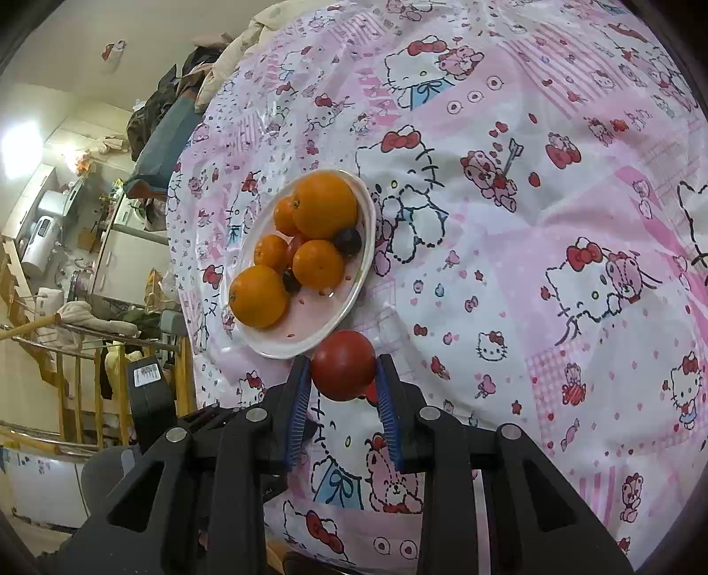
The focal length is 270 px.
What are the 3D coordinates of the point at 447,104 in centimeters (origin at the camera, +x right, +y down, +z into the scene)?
(9.1, -16.7, 18.3)

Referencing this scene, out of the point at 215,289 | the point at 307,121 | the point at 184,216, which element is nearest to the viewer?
the point at 307,121

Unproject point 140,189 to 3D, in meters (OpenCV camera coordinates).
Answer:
(-0.457, -0.236, 0.455)

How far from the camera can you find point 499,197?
161mm

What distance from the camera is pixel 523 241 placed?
148 millimetres

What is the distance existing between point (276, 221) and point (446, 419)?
0.258 m

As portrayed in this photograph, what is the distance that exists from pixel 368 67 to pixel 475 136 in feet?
0.776

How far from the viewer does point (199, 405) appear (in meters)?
0.339

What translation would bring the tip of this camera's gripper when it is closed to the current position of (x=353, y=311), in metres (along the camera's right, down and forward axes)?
(0.007, -0.023, 0.090)

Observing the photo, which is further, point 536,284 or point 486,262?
point 486,262

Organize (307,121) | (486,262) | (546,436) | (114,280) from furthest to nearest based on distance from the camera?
(114,280)
(307,121)
(486,262)
(546,436)

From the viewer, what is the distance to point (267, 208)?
1.044ft

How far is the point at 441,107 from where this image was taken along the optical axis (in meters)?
0.187

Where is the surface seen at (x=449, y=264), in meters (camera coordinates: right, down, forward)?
(0.068, -0.019, 0.167)

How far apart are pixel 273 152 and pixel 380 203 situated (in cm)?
22.6

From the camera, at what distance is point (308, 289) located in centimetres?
27.2

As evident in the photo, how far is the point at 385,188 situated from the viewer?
0.718ft

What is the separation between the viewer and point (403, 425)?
7.5 centimetres

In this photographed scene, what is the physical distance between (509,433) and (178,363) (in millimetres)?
1748

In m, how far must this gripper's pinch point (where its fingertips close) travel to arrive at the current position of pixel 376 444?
0.085

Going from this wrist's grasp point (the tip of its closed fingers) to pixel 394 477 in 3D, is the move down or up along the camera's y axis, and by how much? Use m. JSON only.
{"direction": "down", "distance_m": 0.087}

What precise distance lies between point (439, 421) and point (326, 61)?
1.623 feet

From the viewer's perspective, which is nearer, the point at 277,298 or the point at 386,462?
the point at 386,462

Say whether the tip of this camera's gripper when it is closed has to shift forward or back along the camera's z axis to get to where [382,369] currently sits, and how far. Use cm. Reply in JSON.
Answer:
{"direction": "back", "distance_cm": 2.0}

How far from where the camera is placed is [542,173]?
13.7 cm

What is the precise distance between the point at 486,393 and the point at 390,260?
0.119 m

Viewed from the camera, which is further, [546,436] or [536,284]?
[536,284]
